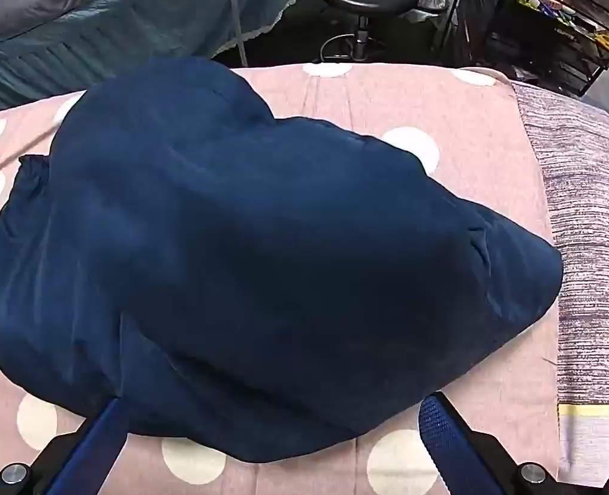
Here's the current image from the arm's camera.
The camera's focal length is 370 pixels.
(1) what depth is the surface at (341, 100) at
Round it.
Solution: 44 centimetres
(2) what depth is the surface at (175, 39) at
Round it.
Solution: 92 centimetres
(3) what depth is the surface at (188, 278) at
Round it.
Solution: 12 centimetres
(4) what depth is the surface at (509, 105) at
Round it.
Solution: 41 centimetres
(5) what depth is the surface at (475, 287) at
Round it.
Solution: 15 centimetres
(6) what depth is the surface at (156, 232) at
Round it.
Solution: 11 centimetres
